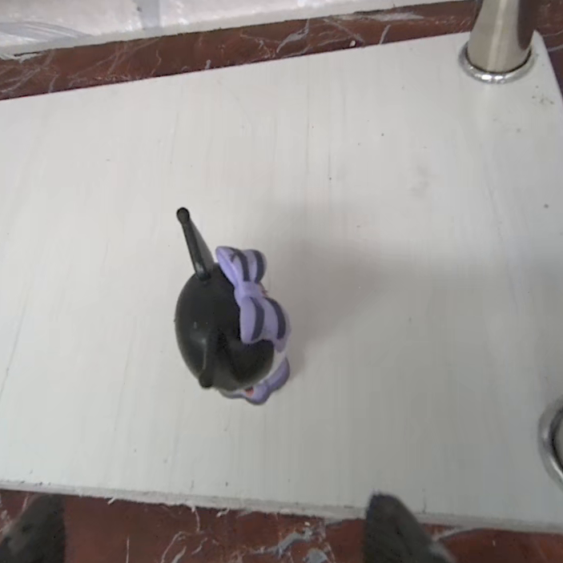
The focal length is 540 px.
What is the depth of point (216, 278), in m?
0.16
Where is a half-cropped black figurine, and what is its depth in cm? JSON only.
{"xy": [229, 321], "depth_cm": 15.8}
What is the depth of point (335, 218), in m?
0.23
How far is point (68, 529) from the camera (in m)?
0.25
